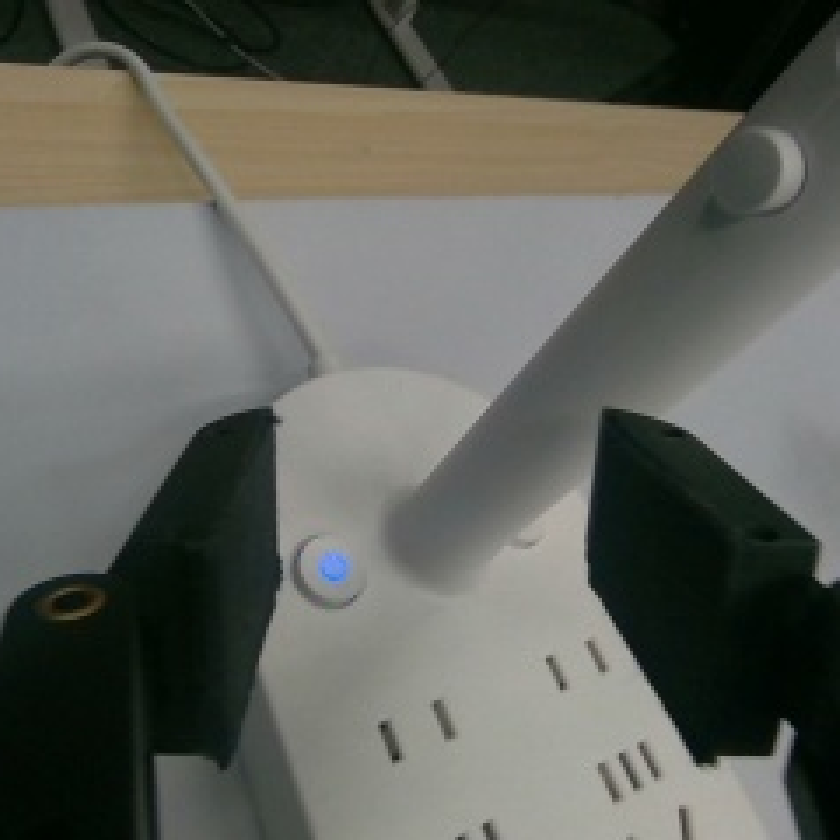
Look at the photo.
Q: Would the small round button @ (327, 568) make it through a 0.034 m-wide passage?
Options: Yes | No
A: Yes
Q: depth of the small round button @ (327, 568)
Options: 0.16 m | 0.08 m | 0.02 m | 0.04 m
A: 0.16 m
